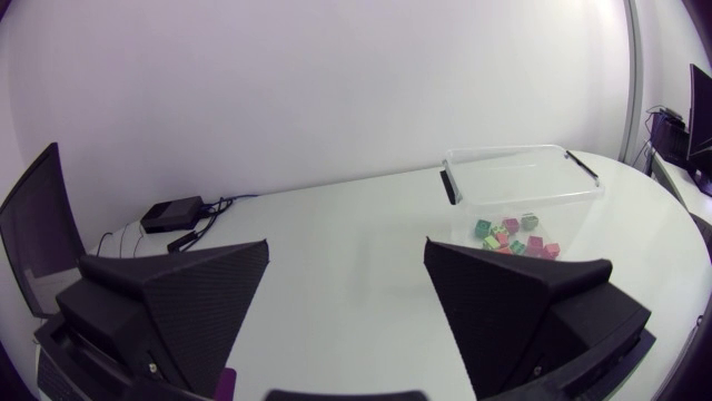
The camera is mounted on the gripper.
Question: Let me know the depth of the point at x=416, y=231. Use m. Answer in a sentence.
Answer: The estimated depth of the point at x=416, y=231 from the camera is 0.527 m.

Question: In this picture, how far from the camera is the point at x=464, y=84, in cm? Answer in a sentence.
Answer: The distance from the camera to the point at x=464, y=84 is 65.2 cm.

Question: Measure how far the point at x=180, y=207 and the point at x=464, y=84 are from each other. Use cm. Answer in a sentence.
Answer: The direct distance between the point at x=180, y=207 and the point at x=464, y=84 works out to 96.9 cm.

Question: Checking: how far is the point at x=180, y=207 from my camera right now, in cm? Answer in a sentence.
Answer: The point at x=180, y=207 sits 69.6 cm from the camera.

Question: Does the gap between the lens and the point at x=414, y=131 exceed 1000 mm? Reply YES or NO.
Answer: NO

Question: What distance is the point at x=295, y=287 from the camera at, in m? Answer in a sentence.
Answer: Relative to the camera, the point at x=295, y=287 sits at a depth of 0.444 m.

